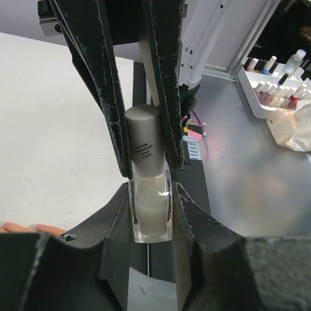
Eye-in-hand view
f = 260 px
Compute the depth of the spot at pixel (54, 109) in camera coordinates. 22.7 inches.
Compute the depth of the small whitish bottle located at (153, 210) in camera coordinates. 4.7 inches.
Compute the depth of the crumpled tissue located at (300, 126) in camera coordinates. 26.8 inches.
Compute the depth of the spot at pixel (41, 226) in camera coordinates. 16.1 inches.
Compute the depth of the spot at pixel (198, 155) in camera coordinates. 23.7 inches.
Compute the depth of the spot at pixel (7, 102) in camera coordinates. 21.8 inches.
